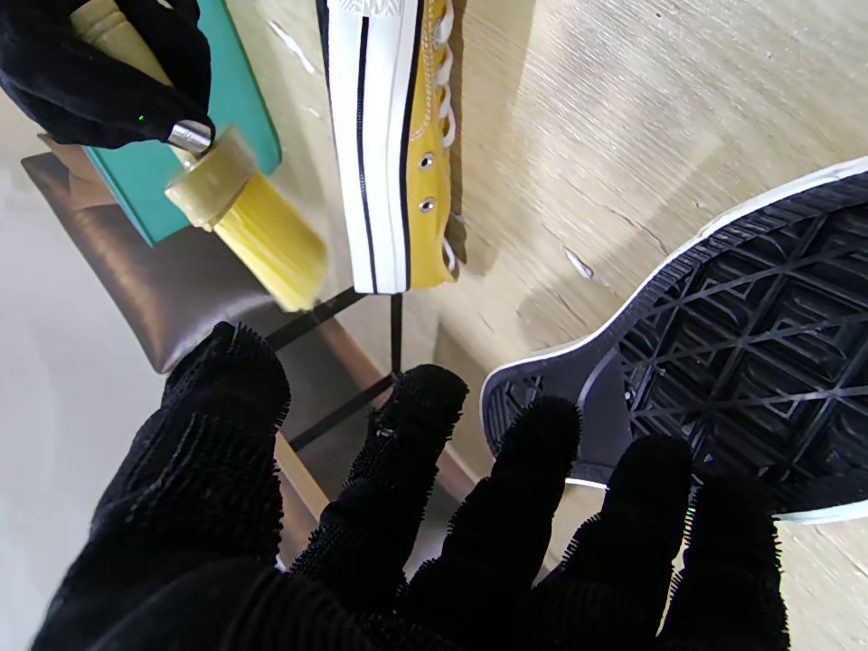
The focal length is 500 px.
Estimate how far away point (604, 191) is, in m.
0.20
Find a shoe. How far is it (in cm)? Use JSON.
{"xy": [800, 349], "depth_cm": 11.7}
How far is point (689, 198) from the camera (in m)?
0.17
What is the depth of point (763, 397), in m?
0.12
